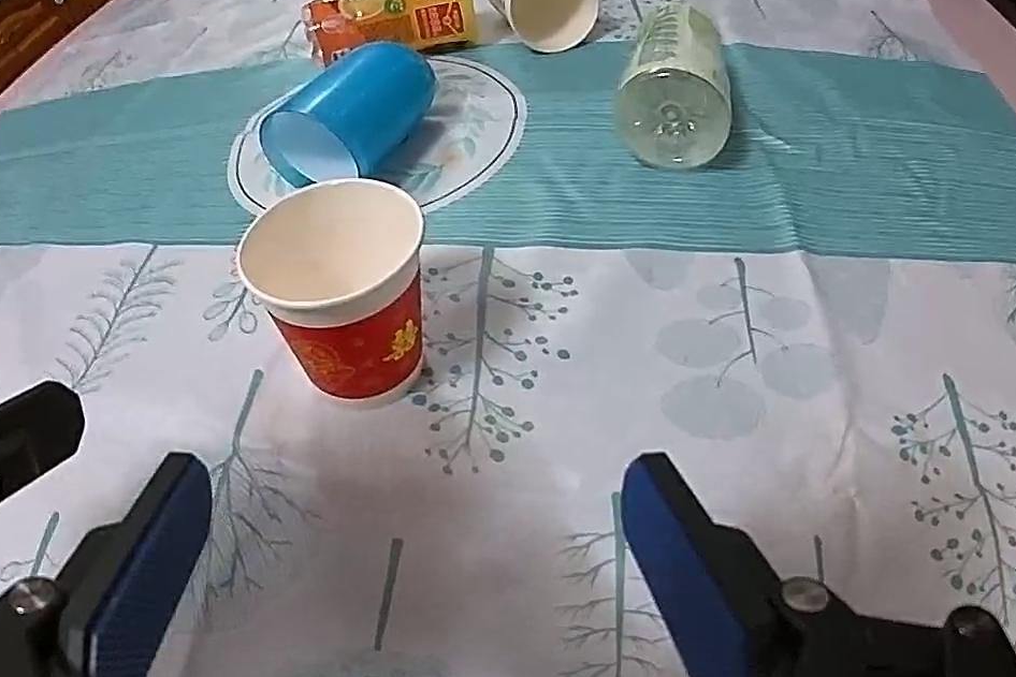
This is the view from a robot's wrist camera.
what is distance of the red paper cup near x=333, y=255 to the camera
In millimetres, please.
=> The camera is 258 millimetres from the red paper cup near x=333, y=255.
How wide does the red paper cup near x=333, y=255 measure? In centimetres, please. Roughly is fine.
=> 6 centimetres, roughly.
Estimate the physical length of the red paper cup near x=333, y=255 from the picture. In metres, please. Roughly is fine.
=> About 0.09 metres.
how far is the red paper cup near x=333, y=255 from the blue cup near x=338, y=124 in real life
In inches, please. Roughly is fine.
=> 5 inches or so.
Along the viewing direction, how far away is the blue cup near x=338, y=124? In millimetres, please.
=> Roughly 347 millimetres from the viewpoint.
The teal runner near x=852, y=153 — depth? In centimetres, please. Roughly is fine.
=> Depth: 33 centimetres.
